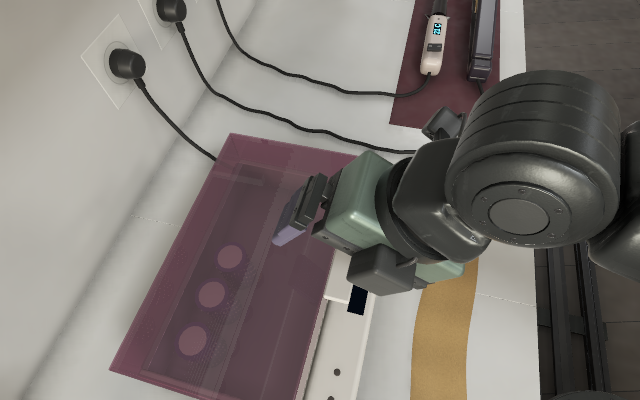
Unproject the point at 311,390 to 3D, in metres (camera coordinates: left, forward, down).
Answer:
(0.008, 0.353, 0.185)

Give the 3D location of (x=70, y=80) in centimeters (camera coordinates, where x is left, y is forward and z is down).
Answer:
(26.8, 39.2, -12.8)

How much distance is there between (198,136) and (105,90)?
17.1cm

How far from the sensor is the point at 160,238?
50.3cm

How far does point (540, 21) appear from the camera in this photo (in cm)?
208.4

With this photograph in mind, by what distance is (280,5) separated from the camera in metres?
0.781

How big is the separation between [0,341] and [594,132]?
518 millimetres

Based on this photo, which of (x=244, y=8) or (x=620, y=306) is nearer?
(x=244, y=8)

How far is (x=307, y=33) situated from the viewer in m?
0.726

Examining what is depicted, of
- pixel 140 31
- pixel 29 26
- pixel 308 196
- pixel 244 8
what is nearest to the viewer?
pixel 308 196

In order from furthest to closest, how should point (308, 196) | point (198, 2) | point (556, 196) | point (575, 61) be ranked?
point (575, 61), point (198, 2), point (308, 196), point (556, 196)

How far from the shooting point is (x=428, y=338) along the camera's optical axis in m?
0.419

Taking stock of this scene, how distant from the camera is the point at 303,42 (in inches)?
28.02

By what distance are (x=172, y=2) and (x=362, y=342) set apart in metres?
0.494

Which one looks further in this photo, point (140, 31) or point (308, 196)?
point (140, 31)

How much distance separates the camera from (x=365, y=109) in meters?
0.612

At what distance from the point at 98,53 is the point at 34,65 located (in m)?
0.081

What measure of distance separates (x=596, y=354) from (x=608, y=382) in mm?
79

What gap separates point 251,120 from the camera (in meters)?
0.610

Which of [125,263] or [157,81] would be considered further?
[157,81]

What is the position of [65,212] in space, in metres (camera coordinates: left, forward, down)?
(0.292, 0.418, 0.014)

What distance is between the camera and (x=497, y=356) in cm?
40.7

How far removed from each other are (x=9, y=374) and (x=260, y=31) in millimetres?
665
